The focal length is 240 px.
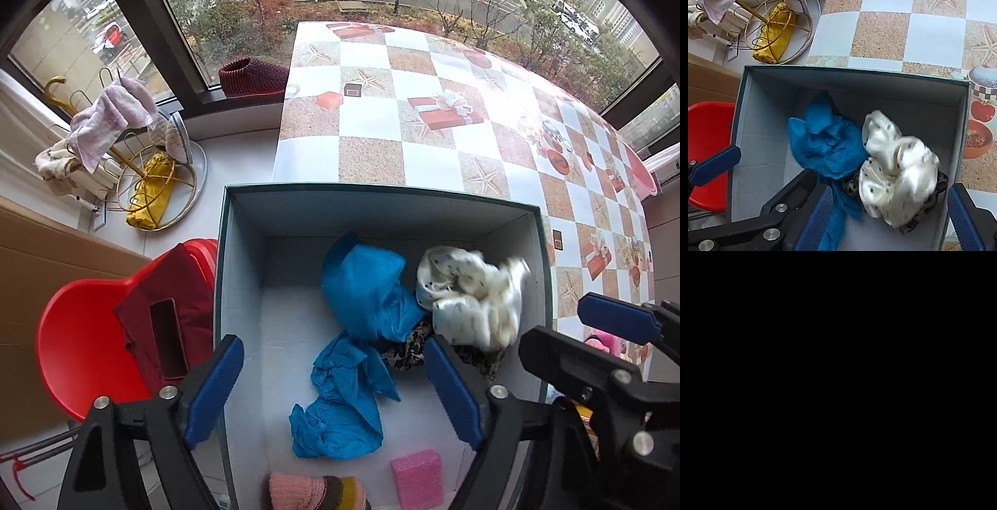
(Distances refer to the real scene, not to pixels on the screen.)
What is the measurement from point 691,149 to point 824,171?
0.55 metres

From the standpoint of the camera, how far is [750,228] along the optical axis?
10.3 cm

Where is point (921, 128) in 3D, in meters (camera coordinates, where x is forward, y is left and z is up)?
(0.238, -0.082, -0.003)

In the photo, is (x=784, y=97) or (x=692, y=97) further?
(x=692, y=97)

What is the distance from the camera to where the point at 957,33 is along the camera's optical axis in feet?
0.75

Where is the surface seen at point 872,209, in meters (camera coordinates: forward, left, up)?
(0.188, -0.024, -0.070)

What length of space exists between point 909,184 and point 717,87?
856 millimetres

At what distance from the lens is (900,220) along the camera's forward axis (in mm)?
176

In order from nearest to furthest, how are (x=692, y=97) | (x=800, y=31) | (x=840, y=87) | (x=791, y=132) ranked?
(x=791, y=132) → (x=840, y=87) → (x=692, y=97) → (x=800, y=31)

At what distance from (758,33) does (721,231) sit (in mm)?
1173

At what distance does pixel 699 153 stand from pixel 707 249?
0.64 metres

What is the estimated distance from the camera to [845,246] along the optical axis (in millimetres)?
261

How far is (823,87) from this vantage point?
10.57 inches

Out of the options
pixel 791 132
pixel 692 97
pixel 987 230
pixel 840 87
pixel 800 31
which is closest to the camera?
pixel 987 230

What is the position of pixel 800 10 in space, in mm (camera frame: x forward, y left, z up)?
(900, 196, 474)

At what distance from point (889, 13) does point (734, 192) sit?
27.0 centimetres

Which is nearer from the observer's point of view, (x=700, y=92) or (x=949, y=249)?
(x=949, y=249)

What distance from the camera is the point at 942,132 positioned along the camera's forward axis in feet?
0.75

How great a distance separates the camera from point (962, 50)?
0.23m

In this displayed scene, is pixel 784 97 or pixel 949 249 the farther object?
pixel 784 97

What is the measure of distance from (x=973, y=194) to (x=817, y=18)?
0.98 metres

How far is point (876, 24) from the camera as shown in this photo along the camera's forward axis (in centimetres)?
27.0

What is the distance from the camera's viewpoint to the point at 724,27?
3.617 feet
